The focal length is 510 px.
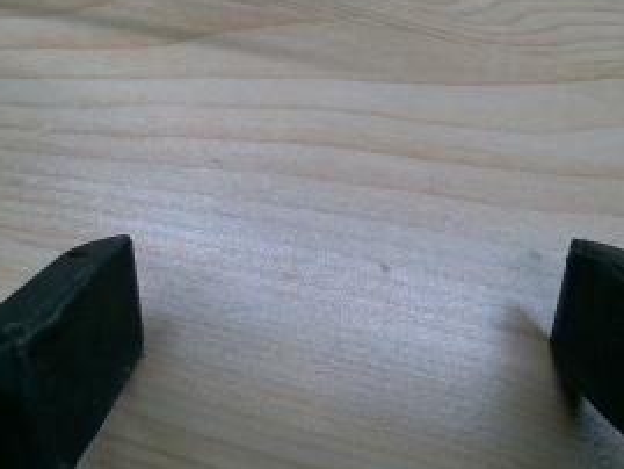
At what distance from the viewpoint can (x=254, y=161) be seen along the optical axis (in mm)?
121

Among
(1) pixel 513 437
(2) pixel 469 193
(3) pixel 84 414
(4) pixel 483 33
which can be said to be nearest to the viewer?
(3) pixel 84 414

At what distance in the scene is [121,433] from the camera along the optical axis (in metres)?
0.092

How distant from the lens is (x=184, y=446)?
91 mm

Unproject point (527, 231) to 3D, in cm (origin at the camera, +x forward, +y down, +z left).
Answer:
(11.4, -0.1, -4.8)

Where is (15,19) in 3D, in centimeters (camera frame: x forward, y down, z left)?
(14.3, -6.1, 8.5)

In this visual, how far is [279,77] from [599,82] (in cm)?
8.5

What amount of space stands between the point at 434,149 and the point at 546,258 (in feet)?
0.118

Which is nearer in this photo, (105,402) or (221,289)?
(105,402)

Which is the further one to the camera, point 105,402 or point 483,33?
point 483,33

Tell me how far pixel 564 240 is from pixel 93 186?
0.108 meters

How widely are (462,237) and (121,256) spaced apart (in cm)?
7.1

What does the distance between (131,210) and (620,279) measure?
96 millimetres

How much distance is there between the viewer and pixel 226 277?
0.107m

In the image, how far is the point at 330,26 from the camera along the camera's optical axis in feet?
0.470

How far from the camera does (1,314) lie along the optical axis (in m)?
0.063

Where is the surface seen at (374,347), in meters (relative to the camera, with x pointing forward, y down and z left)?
(0.101, 0.023, -0.013)

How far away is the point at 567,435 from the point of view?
0.306 feet

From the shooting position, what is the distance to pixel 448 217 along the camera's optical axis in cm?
11.5

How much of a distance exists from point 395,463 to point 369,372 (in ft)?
0.055

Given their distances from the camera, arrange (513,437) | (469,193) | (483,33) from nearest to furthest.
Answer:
1. (513,437)
2. (469,193)
3. (483,33)

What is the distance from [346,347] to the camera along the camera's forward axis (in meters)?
0.100

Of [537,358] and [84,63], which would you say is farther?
[84,63]
